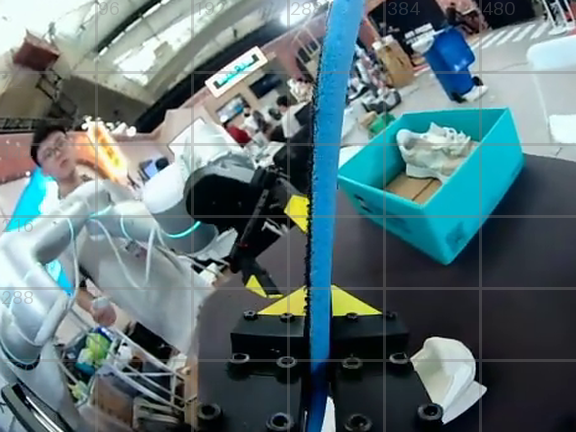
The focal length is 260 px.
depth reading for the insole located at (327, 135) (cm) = 6
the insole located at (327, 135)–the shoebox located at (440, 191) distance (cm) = 35
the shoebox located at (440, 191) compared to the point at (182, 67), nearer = shoebox located at (440, 191)
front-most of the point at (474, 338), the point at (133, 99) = point at (474, 338)
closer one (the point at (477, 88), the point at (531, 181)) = point at (531, 181)
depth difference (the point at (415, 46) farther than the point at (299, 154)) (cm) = 58
